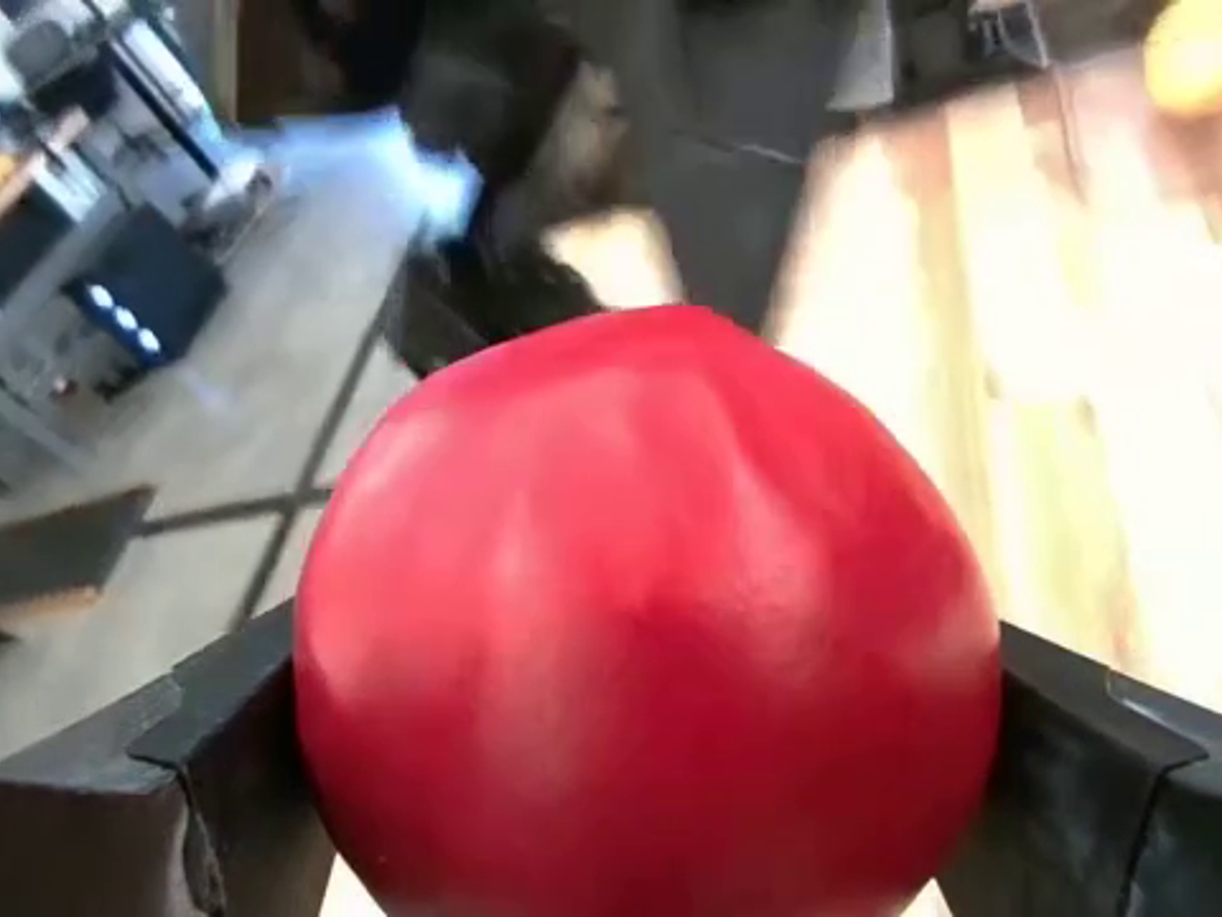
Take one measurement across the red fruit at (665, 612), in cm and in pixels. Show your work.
Real span ≈ 6.1 cm
Edges: (301, 612), (991, 612)
Apparent span = 991 − 301 = 690 px
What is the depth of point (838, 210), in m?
0.577
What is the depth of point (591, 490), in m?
0.065
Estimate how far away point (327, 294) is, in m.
3.213
